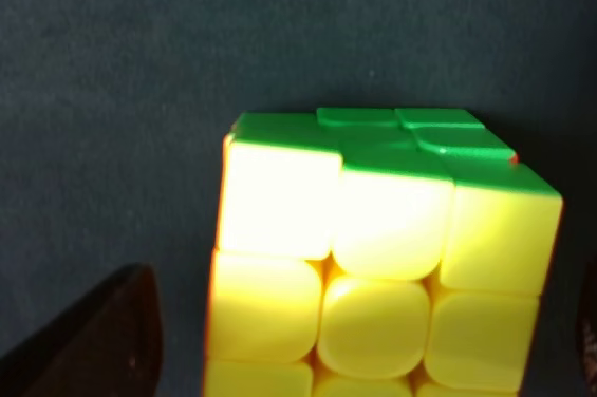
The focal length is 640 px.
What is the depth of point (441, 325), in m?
0.114
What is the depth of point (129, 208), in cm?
16.6
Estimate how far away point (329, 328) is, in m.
0.113
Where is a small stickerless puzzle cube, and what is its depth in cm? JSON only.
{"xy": [386, 235], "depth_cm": 11.0}
